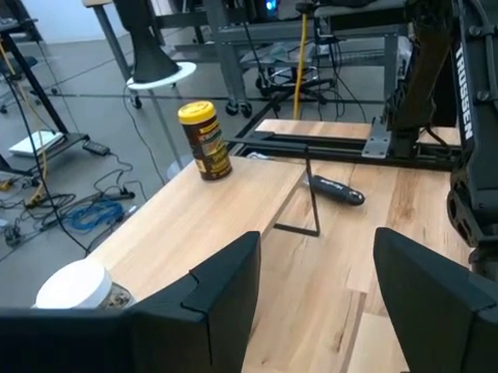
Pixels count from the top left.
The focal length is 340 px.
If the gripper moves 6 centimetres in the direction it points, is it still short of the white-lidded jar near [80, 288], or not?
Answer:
Yep
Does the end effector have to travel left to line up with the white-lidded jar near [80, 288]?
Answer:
Yep
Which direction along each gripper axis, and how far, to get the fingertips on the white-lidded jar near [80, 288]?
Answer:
15.3 centimetres to the left, 8.6 centimetres down, 9.4 centimetres forward
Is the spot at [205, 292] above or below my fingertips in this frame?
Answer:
Below
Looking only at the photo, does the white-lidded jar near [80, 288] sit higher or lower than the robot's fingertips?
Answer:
Lower
